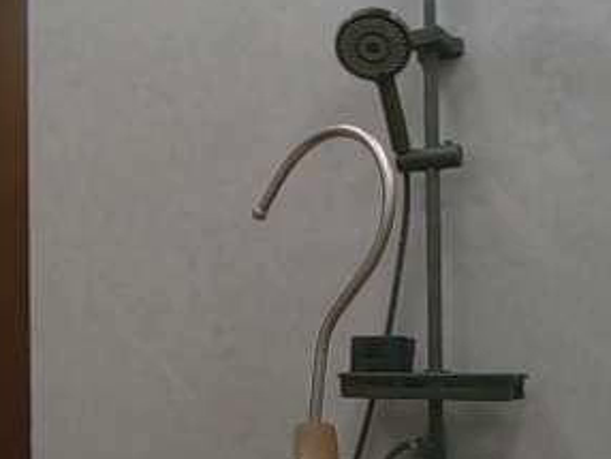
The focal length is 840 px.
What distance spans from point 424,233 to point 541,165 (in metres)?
0.213

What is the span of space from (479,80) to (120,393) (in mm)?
910

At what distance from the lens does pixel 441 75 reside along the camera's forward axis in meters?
1.432

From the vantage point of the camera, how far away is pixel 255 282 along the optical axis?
1545 millimetres

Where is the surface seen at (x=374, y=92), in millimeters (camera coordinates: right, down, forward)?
(118, -233, 1479)

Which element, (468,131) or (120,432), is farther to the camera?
(120,432)

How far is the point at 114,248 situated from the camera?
1.709m

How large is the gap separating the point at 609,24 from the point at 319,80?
0.491 metres

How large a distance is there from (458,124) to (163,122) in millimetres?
606

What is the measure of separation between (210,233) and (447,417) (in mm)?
568

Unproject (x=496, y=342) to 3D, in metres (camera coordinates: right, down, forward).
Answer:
(0.303, 0.181, 1.331)

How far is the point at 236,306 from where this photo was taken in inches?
61.38

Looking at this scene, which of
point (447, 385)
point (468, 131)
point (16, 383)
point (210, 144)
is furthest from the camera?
point (210, 144)

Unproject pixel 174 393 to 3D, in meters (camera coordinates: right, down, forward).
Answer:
(-0.255, 0.320, 1.599)

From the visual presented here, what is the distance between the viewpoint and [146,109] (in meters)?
1.710

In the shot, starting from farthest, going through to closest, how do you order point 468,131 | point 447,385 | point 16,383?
point 468,131 > point 447,385 > point 16,383

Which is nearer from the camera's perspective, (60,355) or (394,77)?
(394,77)

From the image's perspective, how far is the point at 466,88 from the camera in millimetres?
1407

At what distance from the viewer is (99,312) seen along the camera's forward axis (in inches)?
67.29

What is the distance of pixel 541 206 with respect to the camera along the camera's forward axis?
132.7 centimetres

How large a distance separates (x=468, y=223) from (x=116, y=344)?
0.756m

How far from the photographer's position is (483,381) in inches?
47.78
